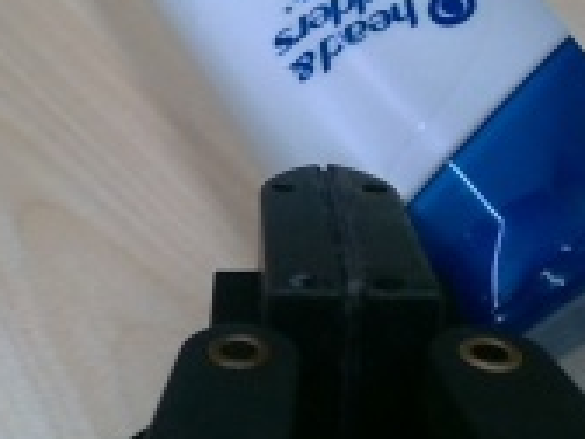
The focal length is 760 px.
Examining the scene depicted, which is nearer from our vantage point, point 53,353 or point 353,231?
point 353,231

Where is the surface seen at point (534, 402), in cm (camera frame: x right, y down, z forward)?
(2.0, 1.5, 6.6)

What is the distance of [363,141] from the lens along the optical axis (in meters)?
0.098

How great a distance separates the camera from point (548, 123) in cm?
11.0

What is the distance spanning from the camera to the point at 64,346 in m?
0.138

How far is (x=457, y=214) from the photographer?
8.9cm

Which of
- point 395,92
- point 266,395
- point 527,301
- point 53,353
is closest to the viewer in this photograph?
point 266,395

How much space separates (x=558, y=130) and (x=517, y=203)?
23 mm

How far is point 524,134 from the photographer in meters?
0.110

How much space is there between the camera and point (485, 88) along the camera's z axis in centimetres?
11.2

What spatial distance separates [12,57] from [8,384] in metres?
0.080

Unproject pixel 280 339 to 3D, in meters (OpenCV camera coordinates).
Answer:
(-0.001, 0.011, 0.073)

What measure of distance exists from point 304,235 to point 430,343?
1.9cm

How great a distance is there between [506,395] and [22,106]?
0.135m

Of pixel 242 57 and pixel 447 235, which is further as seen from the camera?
pixel 242 57

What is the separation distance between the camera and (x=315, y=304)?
75mm

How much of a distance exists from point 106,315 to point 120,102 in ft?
0.162

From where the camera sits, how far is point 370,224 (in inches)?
3.37

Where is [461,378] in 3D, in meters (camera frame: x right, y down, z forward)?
(0.015, 0.014, 0.069)

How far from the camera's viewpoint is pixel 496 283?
0.086m

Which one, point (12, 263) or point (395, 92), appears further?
point (12, 263)

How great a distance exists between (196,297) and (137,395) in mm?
20

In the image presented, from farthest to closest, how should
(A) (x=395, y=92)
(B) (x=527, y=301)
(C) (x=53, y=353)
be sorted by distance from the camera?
(C) (x=53, y=353) → (A) (x=395, y=92) → (B) (x=527, y=301)
